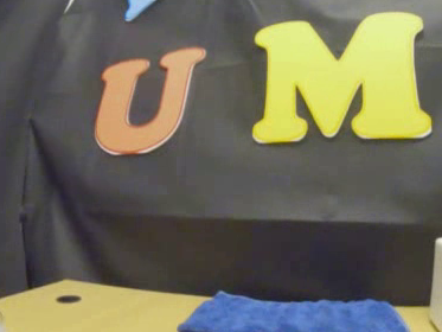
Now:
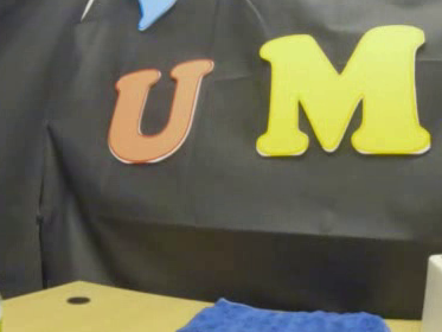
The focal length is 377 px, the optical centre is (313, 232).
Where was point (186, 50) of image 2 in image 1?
[176, 39]
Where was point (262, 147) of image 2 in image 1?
[258, 134]
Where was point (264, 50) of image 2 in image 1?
[259, 37]
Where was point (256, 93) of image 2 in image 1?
[251, 80]
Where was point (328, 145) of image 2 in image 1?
[328, 130]
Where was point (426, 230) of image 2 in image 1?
[430, 213]
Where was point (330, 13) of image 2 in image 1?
[326, 1]
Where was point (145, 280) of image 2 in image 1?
[136, 275]
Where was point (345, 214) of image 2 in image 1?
[347, 199]
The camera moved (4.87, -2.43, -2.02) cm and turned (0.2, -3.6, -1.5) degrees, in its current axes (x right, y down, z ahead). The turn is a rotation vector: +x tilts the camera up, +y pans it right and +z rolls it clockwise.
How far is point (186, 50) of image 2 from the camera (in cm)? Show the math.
Same point in image 1: (176, 39)
Lens distortion: too large to triangulate
Estimated depth ≈ 83.0 cm
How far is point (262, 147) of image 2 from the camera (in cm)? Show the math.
Same point in image 1: (258, 134)
Lens distortion: too large to triangulate
Estimated depth ≈ 76.4 cm
